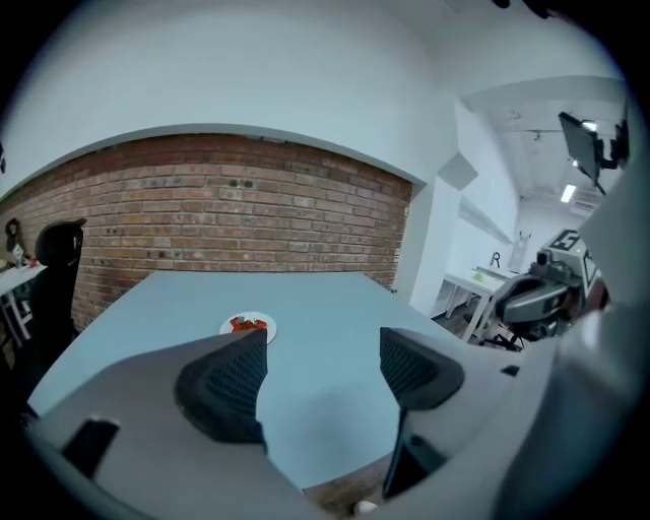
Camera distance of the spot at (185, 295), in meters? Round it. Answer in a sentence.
In camera coordinates, the spot at (185, 295) has a depth of 0.44 m.
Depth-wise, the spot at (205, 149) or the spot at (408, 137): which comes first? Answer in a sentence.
The spot at (205, 149) and the spot at (408, 137) differ in depth, and the closer of them is the spot at (205, 149).
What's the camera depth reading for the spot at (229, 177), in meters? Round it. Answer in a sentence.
The photo places the spot at (229, 177) at a depth of 0.59 m.
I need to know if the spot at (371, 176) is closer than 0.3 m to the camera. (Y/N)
N
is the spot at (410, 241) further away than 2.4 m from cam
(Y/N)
N
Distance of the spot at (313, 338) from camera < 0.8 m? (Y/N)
Y
